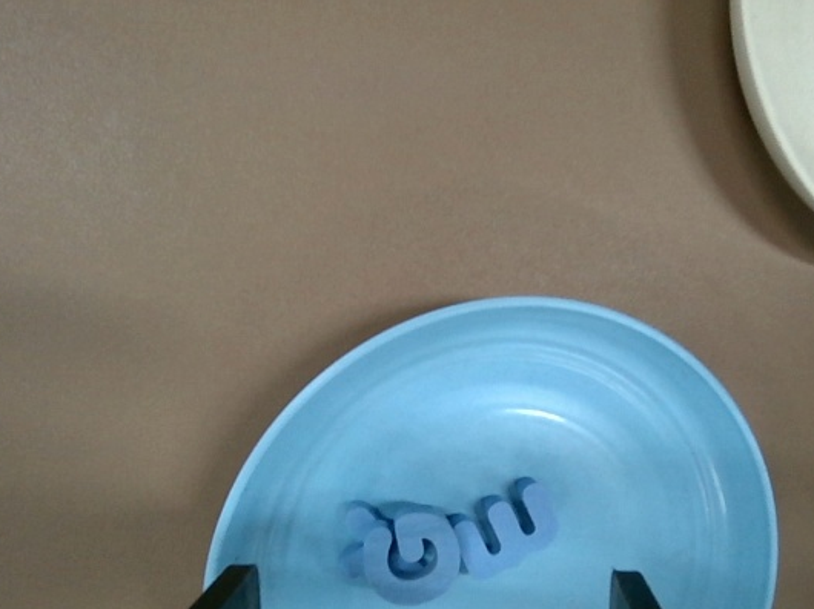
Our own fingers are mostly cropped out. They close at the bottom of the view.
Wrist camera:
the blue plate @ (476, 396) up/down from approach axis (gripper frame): up: 50 millimeters
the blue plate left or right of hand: right
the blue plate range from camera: 206 millimeters
